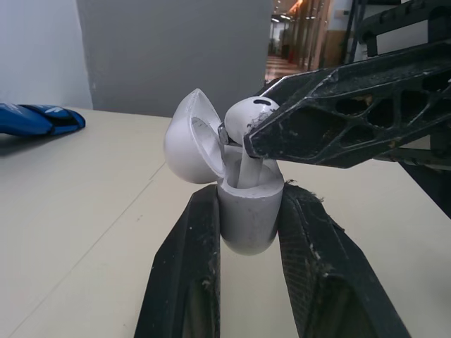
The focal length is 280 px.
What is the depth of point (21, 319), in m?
0.195
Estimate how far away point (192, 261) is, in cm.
6.1
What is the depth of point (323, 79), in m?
0.074
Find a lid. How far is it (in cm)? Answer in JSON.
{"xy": [193, 151], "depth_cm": 7.6}
